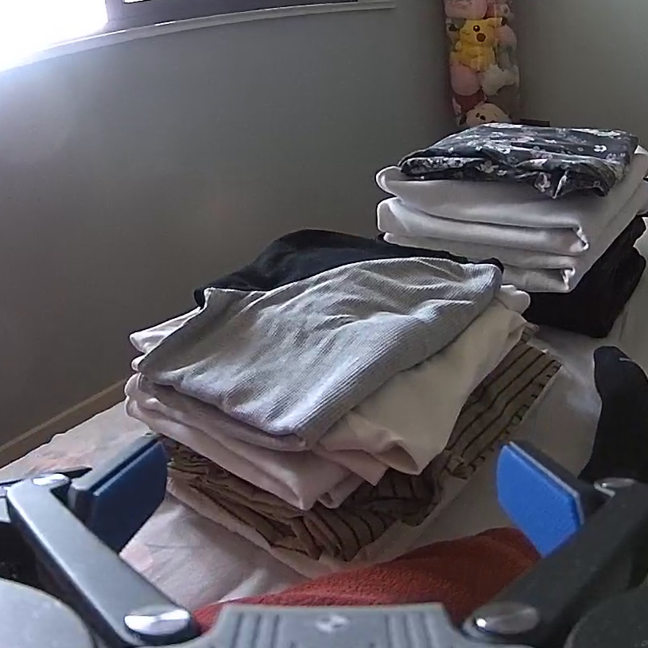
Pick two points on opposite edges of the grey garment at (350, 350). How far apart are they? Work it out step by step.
True span ≈ 23.8 cm
Edges: (156, 384), (462, 331)
Apparent span = √((462 − 156)² + (384 − 331)²) = 311 px
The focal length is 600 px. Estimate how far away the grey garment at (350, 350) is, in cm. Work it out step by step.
Distance from the camera = focal length × true span ÷ apparent span = 600 × 23.8 ÷ 311 = 45.9 cm
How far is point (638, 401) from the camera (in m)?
0.481
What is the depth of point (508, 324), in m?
0.489
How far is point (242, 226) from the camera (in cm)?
166.0
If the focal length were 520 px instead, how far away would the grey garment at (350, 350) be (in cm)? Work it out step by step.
Distance from the camera = focal length × true span ÷ apparent span = 520 × 23.8 ÷ 311 = 39.8 cm
